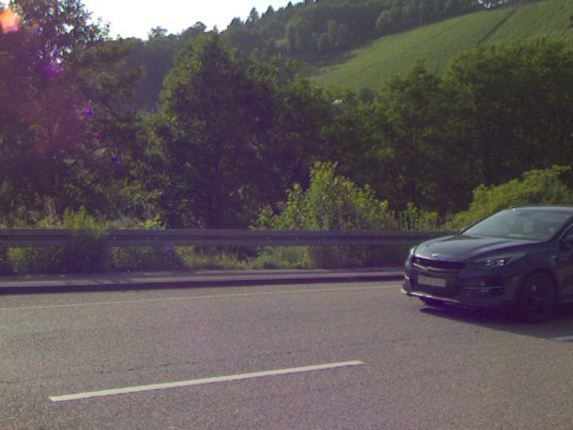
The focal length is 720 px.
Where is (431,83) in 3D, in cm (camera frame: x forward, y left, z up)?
(6222, -1151, 1039)

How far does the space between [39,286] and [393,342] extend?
5256 millimetres

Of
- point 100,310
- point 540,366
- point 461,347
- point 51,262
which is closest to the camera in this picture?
point 540,366

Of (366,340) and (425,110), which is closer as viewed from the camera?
(366,340)

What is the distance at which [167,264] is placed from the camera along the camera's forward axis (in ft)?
42.8

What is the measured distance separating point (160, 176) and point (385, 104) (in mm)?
25260

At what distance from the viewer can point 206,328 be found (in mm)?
7808

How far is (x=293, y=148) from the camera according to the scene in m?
38.1

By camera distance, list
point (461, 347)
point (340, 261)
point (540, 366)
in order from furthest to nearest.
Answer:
point (340, 261), point (461, 347), point (540, 366)

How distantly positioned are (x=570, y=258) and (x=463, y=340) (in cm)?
307

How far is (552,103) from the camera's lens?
64387 millimetres

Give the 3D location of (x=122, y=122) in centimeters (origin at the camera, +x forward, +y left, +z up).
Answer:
(3179, 740, 403)

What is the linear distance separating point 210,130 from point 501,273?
27640 mm

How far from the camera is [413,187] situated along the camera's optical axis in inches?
2331

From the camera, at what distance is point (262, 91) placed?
3729cm

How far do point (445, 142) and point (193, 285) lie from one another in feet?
177

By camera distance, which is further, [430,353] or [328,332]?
[328,332]

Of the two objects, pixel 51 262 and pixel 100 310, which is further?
pixel 51 262

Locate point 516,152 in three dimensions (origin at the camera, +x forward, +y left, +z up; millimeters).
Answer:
(63272, -18162, 4853)

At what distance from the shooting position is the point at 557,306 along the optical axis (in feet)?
35.7

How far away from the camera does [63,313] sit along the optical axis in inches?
319

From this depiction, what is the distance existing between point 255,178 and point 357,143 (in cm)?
801

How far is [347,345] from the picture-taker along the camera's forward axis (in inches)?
288
